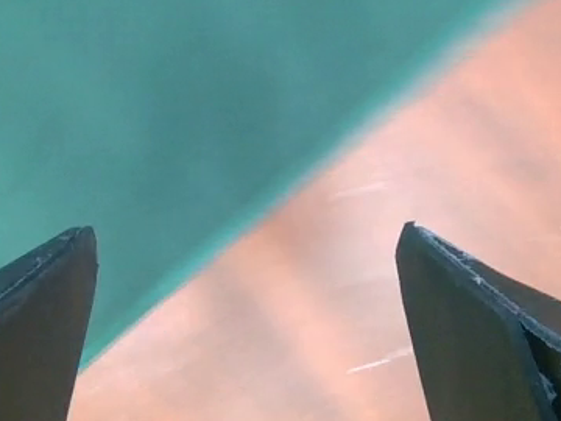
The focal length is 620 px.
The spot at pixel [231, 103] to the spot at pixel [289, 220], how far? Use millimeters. About 62 millimeters.
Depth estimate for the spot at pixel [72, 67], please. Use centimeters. About 27.7 centimeters.
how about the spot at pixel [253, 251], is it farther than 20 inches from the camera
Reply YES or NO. NO.
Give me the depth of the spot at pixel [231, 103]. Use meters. About 0.283 meters.
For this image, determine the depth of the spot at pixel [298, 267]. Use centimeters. About 29.9 centimeters.
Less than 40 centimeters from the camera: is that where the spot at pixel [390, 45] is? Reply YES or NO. YES.
